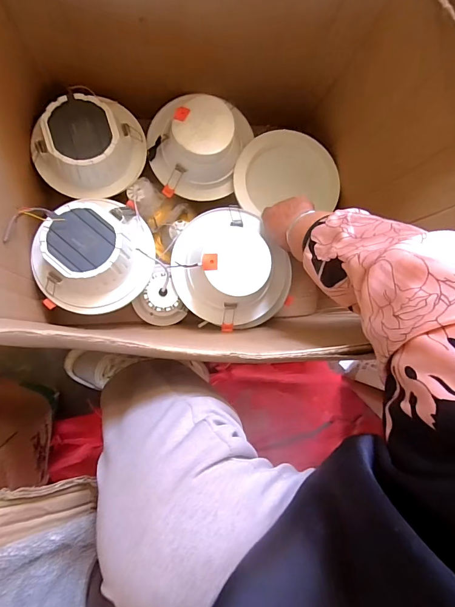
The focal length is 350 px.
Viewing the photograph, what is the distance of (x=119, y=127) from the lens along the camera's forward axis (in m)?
0.56

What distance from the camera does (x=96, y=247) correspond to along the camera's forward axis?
19.70 inches

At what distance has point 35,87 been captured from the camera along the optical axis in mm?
539

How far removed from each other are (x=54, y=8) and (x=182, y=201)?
30.6cm

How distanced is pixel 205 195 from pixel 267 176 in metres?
0.12

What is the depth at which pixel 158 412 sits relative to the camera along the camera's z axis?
0.28 metres

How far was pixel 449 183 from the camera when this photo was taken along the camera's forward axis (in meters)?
0.40

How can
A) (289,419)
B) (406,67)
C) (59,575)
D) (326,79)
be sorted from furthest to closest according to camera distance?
1. (289,419)
2. (326,79)
3. (406,67)
4. (59,575)

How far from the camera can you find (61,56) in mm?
537

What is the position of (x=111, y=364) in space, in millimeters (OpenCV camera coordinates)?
(-190, 100, 582)

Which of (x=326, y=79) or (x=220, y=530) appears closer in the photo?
(x=220, y=530)

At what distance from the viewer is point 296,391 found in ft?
2.25

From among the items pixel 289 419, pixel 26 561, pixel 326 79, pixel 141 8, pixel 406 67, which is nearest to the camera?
pixel 26 561

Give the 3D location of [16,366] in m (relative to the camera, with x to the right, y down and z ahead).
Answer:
(-0.365, 0.108, 0.612)

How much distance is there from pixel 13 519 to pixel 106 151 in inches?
18.69

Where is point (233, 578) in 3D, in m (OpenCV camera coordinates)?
(0.003, 0.146, 0.188)

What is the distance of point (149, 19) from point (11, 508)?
0.67 meters

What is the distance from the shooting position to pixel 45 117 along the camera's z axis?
0.53 metres

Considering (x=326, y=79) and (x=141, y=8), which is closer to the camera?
(x=141, y=8)

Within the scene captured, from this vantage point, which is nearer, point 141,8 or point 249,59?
point 141,8

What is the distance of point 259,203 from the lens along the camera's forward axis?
2.065ft

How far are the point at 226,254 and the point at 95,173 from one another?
244 millimetres

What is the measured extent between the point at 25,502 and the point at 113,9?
2.076 ft
